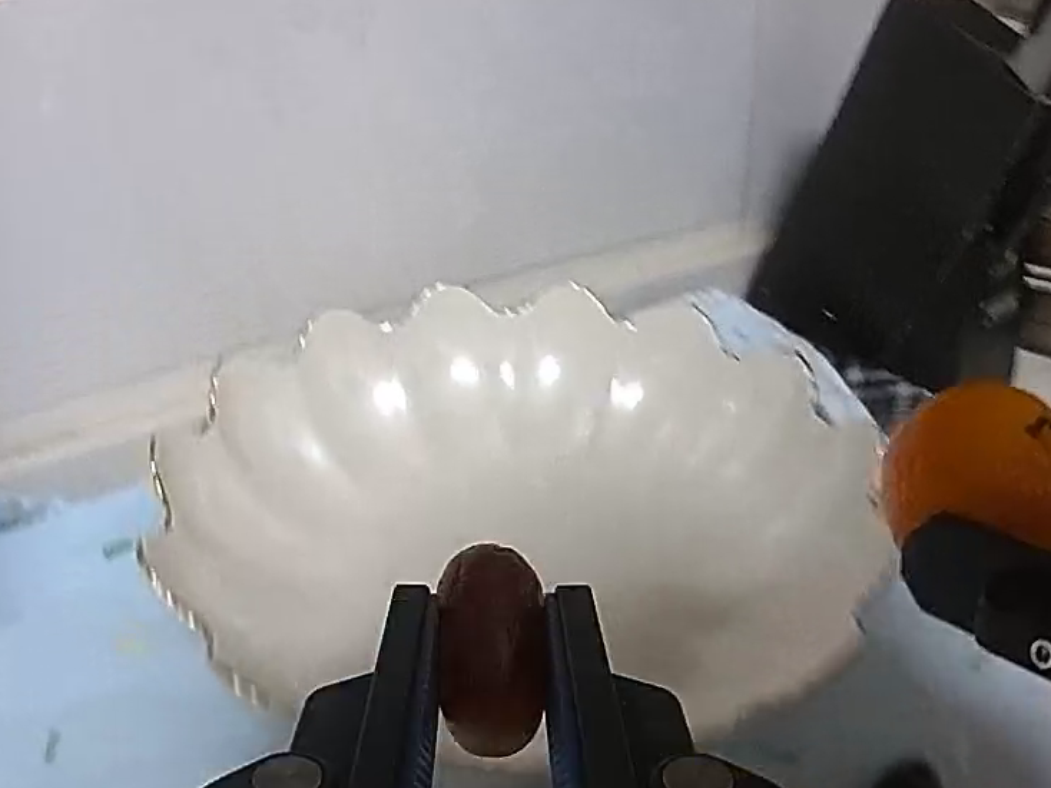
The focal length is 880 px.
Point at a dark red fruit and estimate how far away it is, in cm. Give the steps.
Pixel: (487, 592)
Endpoints: (490, 544), (493, 756)
Size in pixels = sqrt((493 - 490)**2 + (756 - 544)**2) = 212 px
Real size ~ 3.1 cm
Distance from the camera = focal length * real size / size in pixels = 880 * 3.1 / 212 = 12.9 cm
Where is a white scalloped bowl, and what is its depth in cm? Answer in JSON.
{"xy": [679, 476], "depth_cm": 39.9}
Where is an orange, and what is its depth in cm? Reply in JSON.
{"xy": [997, 456], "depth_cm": 14.0}
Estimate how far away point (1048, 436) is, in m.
0.141
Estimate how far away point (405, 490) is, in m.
0.407
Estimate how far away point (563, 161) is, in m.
0.477
